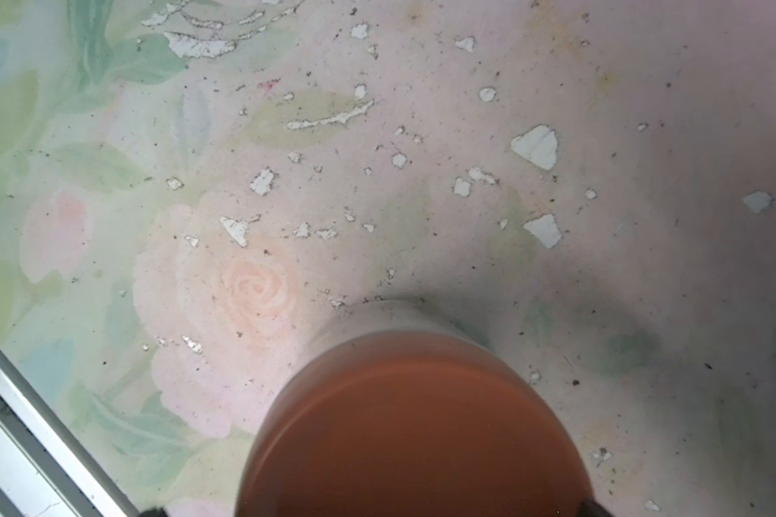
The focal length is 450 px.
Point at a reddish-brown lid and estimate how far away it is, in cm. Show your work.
Location: (416, 485)
Endpoints: (240, 492), (590, 492)
Size in pixels = 590 - 240 = 350 px
Actual size ≈ 7.3 cm
Depth = focal length · actual size / size in pixels = 450 · 7.3 / 350 = 9.4 cm
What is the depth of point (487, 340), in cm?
20.7
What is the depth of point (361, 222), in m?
0.208
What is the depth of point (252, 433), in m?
0.212
